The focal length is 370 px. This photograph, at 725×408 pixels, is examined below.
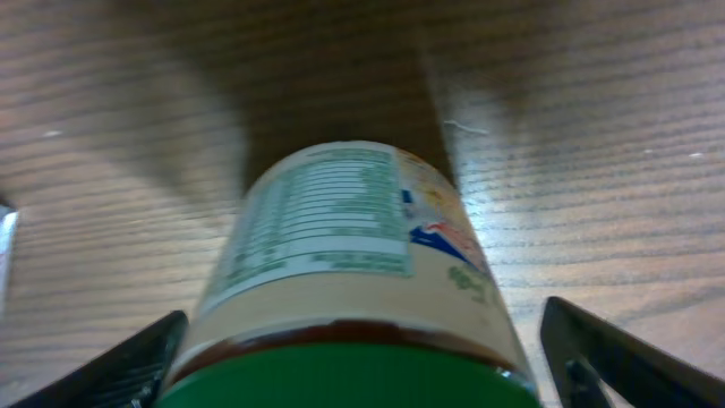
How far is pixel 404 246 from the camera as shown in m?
0.061

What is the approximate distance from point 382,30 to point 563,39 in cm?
4.2

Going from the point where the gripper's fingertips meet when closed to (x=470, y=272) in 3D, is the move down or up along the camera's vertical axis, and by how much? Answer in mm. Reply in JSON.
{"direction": "up", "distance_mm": 23}

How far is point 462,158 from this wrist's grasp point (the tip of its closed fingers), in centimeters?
5.6

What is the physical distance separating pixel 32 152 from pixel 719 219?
0.674ft

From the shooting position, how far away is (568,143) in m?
0.099

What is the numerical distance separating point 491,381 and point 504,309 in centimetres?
2.0

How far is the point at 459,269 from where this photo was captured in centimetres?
6.2

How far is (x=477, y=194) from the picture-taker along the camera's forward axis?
4.29 inches

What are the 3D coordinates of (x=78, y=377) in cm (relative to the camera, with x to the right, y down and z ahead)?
(-4.9, 3.0, 6.3)

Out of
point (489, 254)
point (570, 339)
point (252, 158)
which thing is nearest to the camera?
point (570, 339)

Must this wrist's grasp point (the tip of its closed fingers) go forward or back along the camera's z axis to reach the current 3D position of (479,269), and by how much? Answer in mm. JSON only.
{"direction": "back", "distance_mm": 28}

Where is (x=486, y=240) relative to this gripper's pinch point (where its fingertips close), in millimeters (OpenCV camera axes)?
(42, -22, 24)

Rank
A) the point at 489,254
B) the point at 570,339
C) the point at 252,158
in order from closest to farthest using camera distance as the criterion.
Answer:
the point at 570,339, the point at 252,158, the point at 489,254

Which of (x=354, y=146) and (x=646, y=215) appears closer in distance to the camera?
(x=354, y=146)

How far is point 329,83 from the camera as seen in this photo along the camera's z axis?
9.1cm

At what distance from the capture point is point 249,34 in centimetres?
8.4

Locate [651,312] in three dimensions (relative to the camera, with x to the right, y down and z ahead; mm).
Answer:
(112, 42, 139)

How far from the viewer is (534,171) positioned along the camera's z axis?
10.5 centimetres

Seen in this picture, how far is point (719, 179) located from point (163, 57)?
15.5 centimetres

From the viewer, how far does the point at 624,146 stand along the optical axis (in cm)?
10.0

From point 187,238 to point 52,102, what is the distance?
0.167 ft

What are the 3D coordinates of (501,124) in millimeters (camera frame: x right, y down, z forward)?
(37, -21, 97)

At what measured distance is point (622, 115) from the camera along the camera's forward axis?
0.095 meters

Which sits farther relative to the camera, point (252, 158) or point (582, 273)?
point (582, 273)

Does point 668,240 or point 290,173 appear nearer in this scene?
point 290,173
